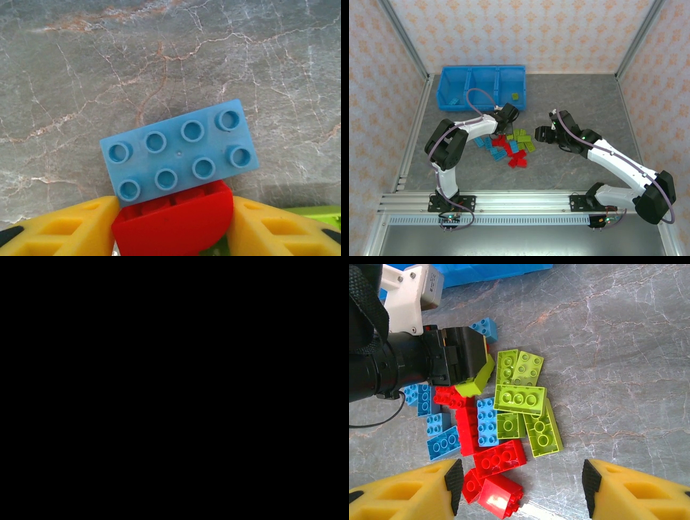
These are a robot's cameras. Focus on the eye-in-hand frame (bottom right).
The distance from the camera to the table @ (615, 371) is 23.6 centimetres.
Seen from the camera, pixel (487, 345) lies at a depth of 32.1 centimetres.
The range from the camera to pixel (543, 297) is 29.5 centimetres.
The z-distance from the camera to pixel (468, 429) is 27.4 centimetres.
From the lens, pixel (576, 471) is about 23.6 centimetres away.
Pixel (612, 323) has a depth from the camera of 24.6 centimetres.
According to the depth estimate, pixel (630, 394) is 22.5 centimetres from the camera.
